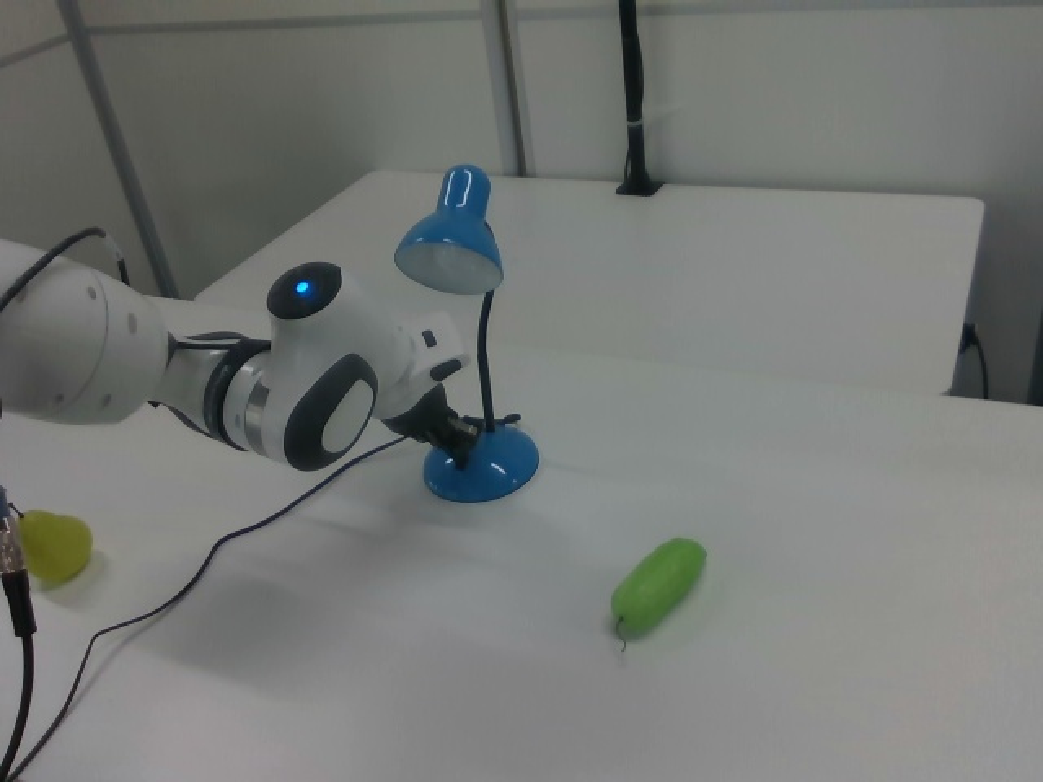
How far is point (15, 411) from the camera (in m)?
0.64
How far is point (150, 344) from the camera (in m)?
0.68
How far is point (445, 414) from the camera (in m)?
1.03
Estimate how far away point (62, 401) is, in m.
0.64
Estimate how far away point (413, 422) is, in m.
1.01
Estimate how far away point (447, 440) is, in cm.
108.8
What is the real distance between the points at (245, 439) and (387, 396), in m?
0.14
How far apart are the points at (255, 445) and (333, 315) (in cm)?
13.7
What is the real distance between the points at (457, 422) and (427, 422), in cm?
4.2
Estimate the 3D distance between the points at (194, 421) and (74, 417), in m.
0.24
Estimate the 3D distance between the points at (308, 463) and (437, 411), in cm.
18.8
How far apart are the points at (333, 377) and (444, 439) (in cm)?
24.5
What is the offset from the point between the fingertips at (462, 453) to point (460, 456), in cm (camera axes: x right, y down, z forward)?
-0.1, 0.3, -1.5
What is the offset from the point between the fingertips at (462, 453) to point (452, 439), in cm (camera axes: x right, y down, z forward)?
-0.8, -1.9, -4.7
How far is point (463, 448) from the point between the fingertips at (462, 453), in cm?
6.9
